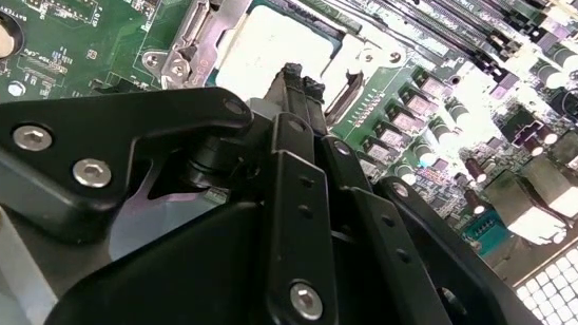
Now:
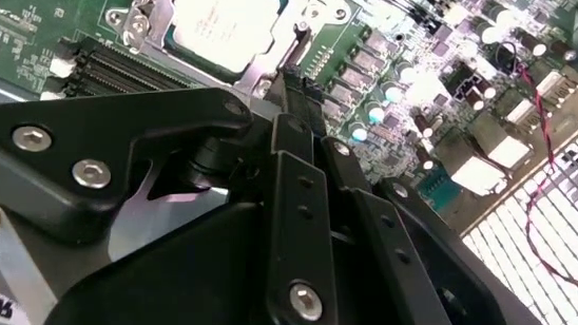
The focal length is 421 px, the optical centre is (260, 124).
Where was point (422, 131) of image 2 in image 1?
[474, 176]
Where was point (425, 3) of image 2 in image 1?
[487, 47]
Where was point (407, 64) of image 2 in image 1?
[462, 108]
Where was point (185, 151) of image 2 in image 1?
on the gripper
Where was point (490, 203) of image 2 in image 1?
[549, 253]
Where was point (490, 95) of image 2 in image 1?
[551, 141]
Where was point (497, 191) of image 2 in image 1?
[556, 241]
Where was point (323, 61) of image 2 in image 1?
[373, 105]
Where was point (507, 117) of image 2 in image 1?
[568, 163]
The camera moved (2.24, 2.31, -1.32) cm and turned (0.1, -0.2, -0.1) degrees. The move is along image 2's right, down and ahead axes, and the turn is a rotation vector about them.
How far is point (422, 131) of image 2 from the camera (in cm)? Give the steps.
Match in image 1: (474, 176)
Lens distortion: small
With the camera's turn undone = (474, 176) rotated by (-0.1, 0.2, 0.1) degrees = (476, 177)
Parallax in x = 476 - 422 = 54 px
Pixels from centre = 476 - 260 = 216 px
Depth = (focal length * move right - pixels from centre * move ahead) / parallax = (421 * 2.24 - 216 * (-1.32)) / 54 = (943.04 - (-285.12)) / 54 = 1228.16 / 54 = 22.7 cm
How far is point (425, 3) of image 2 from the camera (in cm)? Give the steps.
Match in image 1: (487, 47)
Lens distortion: small
With the camera's turn undone = (487, 47) rotated by (-0.1, 0.2, 0.1) degrees = (489, 48)
Parallax in x = 489 - 425 = 64 px
Pixels from centre = 489 - 260 = 229 px
Depth = (focal length * move right - pixels from centre * move ahead) / parallax = (421 * 2.24 - 229 * (-1.32)) / 64 = (943.04 - (-302.28)) / 64 = 1245.32 / 64 = 19.5 cm
